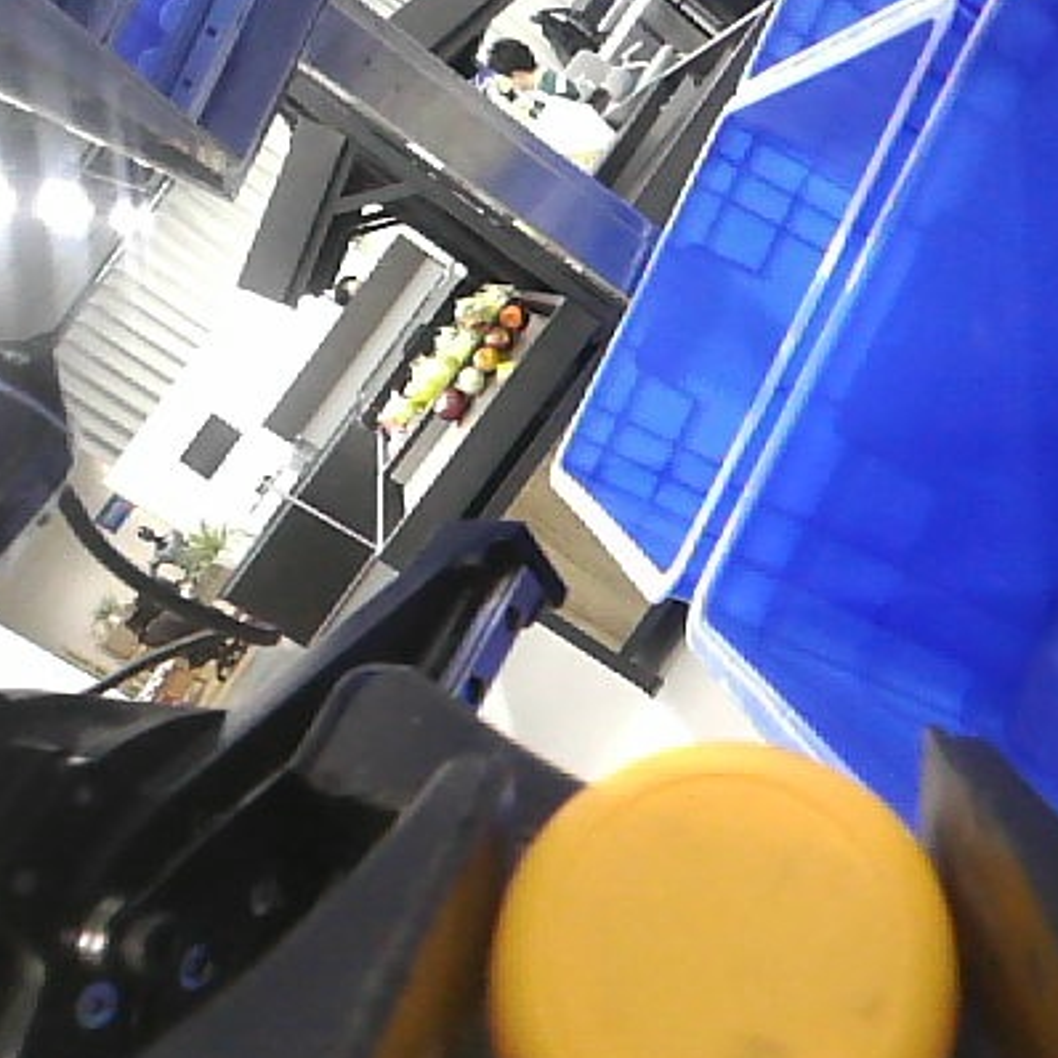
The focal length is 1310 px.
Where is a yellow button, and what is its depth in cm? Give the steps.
Location: (721, 968)
Endpoints: (495, 950), (952, 950)
Size in the image = 952 − 495 = 457 px
Actual size ≈ 3.4 cm
Depth = focal length × actual size ÷ size in the image = 1310 × 3.4 ÷ 457 = 9.7 cm
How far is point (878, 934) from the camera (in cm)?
9.7
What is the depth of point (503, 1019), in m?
0.09
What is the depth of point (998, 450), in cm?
58.7
